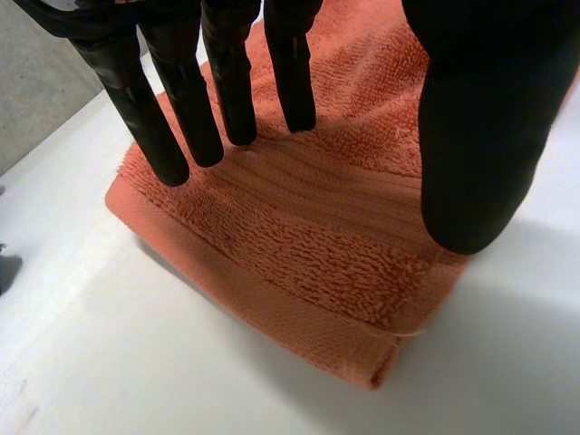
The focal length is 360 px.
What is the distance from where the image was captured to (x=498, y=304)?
9.8 cm

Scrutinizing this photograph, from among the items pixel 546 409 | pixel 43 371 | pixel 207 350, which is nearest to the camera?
pixel 546 409

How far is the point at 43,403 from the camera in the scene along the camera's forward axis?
5.88 inches

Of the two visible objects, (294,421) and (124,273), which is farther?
(124,273)

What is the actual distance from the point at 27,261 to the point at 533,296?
30.6 cm

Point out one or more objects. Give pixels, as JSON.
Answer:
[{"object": "towel", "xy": [317, 244]}]

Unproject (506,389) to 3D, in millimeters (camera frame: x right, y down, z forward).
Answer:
(52, 41, 85)

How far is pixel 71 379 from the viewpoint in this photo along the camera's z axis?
151mm

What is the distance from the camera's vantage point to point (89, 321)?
173 mm

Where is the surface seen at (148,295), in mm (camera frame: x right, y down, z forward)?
(-67, 35, 166)

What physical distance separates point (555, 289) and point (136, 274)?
174 mm

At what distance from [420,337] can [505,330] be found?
22mm

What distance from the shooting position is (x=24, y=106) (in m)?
0.588

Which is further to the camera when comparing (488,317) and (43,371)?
(43,371)

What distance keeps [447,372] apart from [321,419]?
1.44 inches

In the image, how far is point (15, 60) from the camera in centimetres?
56.7

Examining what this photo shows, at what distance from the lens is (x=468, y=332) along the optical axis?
3.80 inches

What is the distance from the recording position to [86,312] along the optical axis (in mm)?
179
